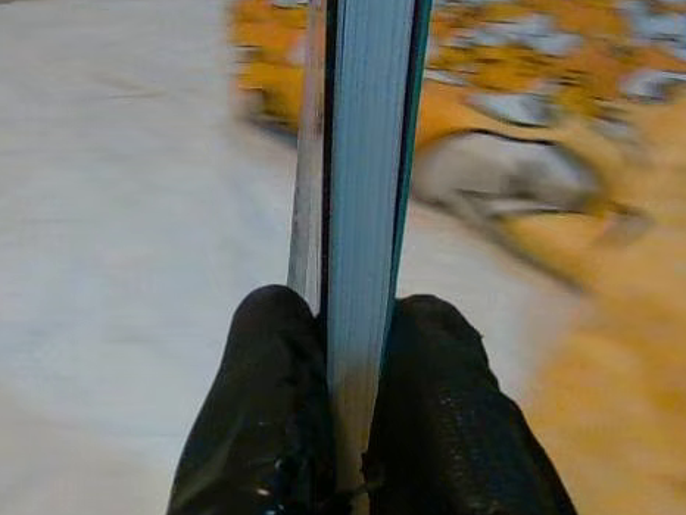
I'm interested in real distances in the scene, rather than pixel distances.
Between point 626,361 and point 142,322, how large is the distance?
271mm

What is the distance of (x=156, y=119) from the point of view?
611mm

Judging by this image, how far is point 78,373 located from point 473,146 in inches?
11.88

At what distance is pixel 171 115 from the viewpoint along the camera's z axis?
62.2 centimetres

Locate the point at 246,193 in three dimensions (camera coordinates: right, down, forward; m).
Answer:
(-0.080, -0.052, 0.490)

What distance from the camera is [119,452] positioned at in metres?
0.287

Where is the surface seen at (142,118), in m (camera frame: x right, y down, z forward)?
(-0.212, -0.146, 0.615)

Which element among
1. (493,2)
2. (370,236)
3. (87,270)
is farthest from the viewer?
(493,2)

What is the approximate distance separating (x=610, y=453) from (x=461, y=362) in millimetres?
247

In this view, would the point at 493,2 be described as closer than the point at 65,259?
No

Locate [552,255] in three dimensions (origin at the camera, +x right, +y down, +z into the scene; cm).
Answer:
(13.6, -0.1, 40.1)

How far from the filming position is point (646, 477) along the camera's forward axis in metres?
0.273

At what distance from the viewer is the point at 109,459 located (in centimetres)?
28.4

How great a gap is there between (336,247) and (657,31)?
0.978m

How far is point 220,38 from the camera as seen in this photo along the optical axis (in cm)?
83.8

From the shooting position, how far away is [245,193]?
489mm

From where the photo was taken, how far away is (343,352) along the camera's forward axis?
0.074 metres

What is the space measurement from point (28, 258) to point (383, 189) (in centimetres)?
41.1

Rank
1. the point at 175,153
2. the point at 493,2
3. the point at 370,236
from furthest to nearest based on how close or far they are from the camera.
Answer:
the point at 493,2
the point at 175,153
the point at 370,236

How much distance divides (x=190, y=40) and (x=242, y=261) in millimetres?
548

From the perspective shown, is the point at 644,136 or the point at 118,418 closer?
the point at 118,418

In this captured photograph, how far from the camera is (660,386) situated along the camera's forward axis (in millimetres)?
300

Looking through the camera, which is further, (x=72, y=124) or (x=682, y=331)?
(x=72, y=124)
